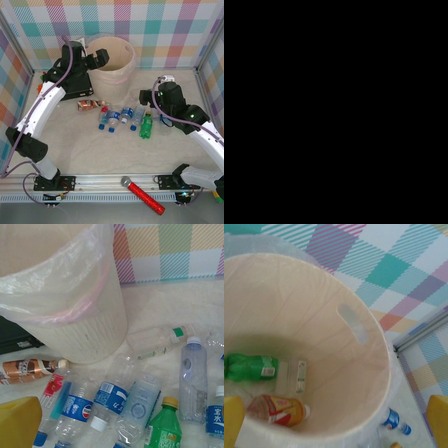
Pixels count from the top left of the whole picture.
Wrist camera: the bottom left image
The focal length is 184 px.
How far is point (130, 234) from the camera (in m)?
0.500
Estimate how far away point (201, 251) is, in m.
0.525
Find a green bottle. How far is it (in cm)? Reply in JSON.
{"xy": [164, 429], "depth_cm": 31.3}
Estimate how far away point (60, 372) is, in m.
0.429
